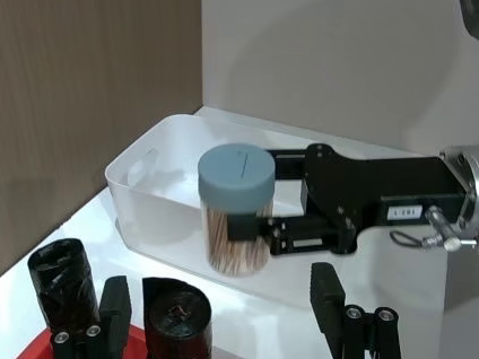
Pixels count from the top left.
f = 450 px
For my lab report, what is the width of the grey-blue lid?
4.6cm
